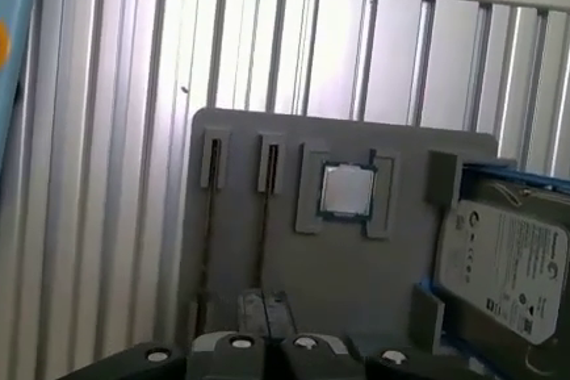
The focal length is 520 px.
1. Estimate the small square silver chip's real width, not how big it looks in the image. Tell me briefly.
Close to 3.3cm.
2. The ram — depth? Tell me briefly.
About 34.2cm from the camera.
